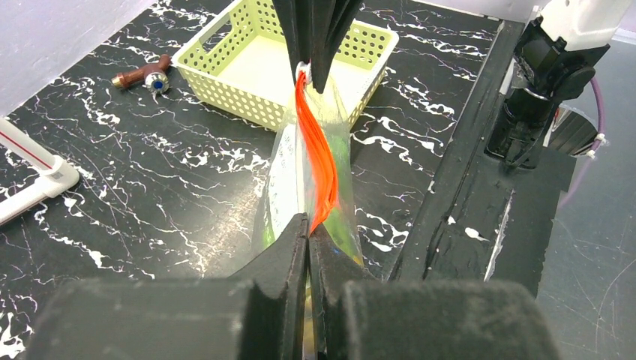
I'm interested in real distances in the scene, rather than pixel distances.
Input: Kindly provide the distance between the point at (364, 146) and the point at (491, 52). Use a full sentence.
Output: The segment joining the point at (364, 146) and the point at (491, 52) has a length of 12.8 inches.
Input: Tell me: the point at (525, 169) or the point at (243, 41), which is nearer the camera? Use a full sentence.
Output: Comparing the point at (525, 169) and the point at (243, 41), the smaller distance from the camera belongs to the point at (525, 169).
Input: From where this photo was taken, how far away is the point at (491, 52)? Tell me briefly.
Output: The depth at the point at (491, 52) is 23.1 inches.
Input: How far off is the point at (364, 146) from whoever took this picture? Tell me briefly.
Output: The point at (364, 146) is at a depth of 19.3 inches.
Input: What is the distance between the point at (525, 169) and the point at (35, 229), measured point to point? Use a full sentence.
Output: Going straight from the point at (525, 169) to the point at (35, 229) covers 27.4 inches.
Input: Checking: how far is the point at (243, 41) from the point at (190, 46)? Use a full sentence.
Output: In the real scene, the point at (243, 41) and the point at (190, 46) are separated by 5.0 inches, point to point.
Input: the depth at the point at (190, 46)? Use a full sentence.
Output: Looking through the camera, the point at (190, 46) is about 19.9 inches away.
